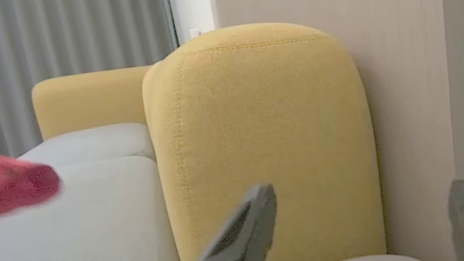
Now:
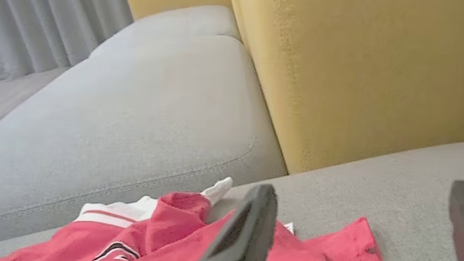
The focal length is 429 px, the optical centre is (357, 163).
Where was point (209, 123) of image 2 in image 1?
[110, 254]
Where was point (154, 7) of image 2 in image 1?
[66, 127]
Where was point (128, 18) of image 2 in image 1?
[37, 137]
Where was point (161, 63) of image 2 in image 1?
[66, 190]
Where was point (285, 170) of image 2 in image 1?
out of view
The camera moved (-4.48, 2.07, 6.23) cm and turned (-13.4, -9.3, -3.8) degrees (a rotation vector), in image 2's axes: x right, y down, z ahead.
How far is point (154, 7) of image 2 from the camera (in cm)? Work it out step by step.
In image 1: (66, 127)
Lens distortion: small
With the camera's turn undone = (66, 127) rotated by (13.4, 9.3, 3.8) degrees = (153, 13)
Parallax in y = 13 - 7 = 6 px, too small to triangulate
Depth by eye ≈ 257.4 cm
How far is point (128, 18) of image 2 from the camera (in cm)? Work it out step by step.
In image 1: (37, 137)
Lens distortion: too large to triangulate
Depth by eye ≈ 331.9 cm
